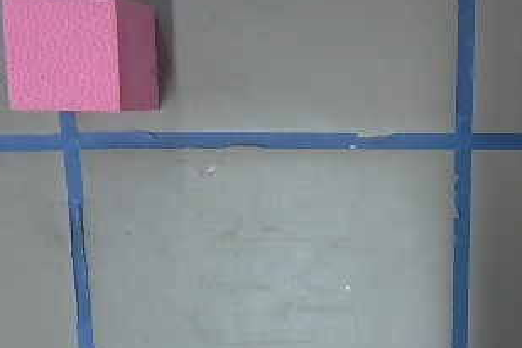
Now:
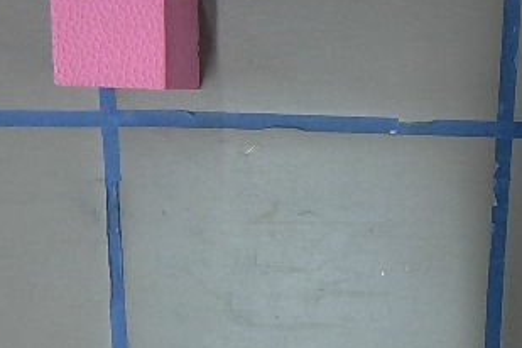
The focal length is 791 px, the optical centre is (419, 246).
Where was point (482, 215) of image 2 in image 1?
[444, 227]
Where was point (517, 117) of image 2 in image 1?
[475, 129]
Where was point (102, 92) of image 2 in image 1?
[61, 115]
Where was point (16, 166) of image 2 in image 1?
out of view
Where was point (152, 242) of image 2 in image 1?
[117, 263]
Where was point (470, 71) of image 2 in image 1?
[427, 85]
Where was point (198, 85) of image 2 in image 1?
[157, 106]
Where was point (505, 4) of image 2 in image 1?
[459, 17]
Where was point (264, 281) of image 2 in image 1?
[230, 299]
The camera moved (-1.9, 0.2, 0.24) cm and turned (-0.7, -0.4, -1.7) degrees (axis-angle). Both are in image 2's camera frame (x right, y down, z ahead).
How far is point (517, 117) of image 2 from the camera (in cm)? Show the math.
Match in image 1: (475, 129)
Lens distortion: small
With the camera's turn undone = (475, 129) rotated by (0.7, 0.4, 1.7) degrees = (484, 121)
Disparity in x = 484 - 517 = -33 px
Pixels from centre = 484 - 419 = 65 px
Depth = (focal length · move right - pixels from centre · move ahead) / disparity = (791 · (-1.9) - 65 · 0.24) / (-33) = (-1502.9 - 15.6) / (-33) = -1518.5 / (-33) = 46.0 cm
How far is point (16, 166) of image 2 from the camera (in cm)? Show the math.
Match in image 1: out of view, so can't triangulate
Depth by eye ≈ 48.7 cm
